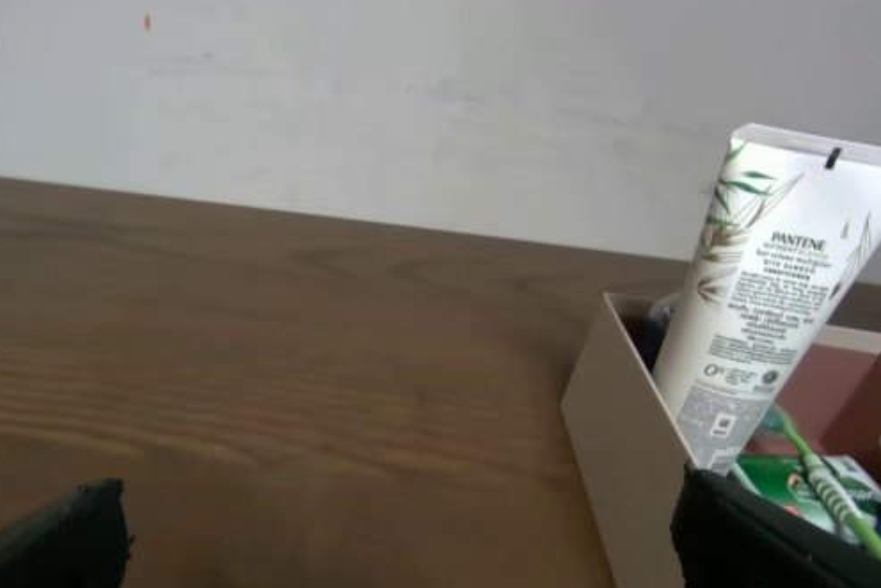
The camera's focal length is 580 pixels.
How far to the left or right of where the gripper is pointing is the green toothbrush @ (837,501)? (in inches) Say it as you would aloud. Answer: Right: nine inches
I need the approach-axis distance from the fingertips to the green toothbrush @ (837,501). (in inches) Say it as you would aloud. Answer: Six inches
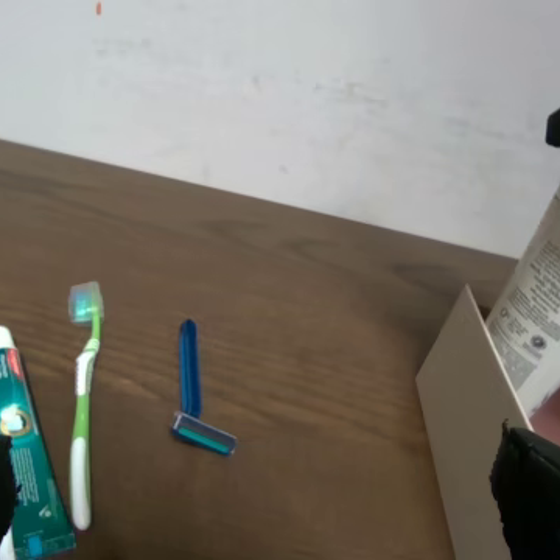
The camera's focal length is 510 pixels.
How far to the left or right of where the gripper is pointing is the teal Colgate toothpaste tube @ (42,535)? (in inches) Say it as you would aloud. Answer: Left: four inches
I need the approach-axis distance from the fingertips to the green toothbrush @ (83,297). (in inches) Say it as you would aloud. Answer: Ten inches
